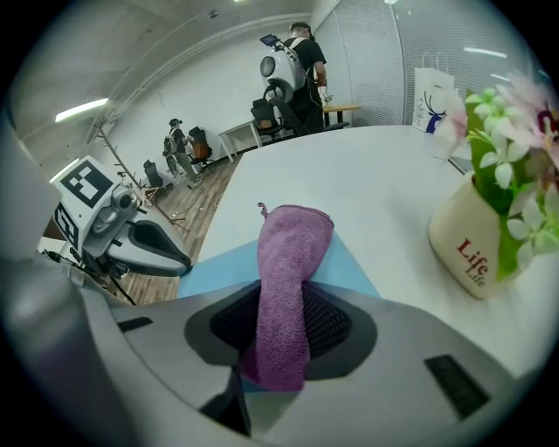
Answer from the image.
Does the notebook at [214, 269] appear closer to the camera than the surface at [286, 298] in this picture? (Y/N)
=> N.
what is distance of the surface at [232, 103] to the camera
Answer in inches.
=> About 101.4 inches.
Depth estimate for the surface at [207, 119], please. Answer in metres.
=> About 2.761 metres.
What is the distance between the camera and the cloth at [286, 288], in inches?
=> About 3.6 inches.
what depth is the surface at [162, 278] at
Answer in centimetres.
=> About 119.2 centimetres.
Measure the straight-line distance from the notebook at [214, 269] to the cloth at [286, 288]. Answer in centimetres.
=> About 10.7 centimetres.
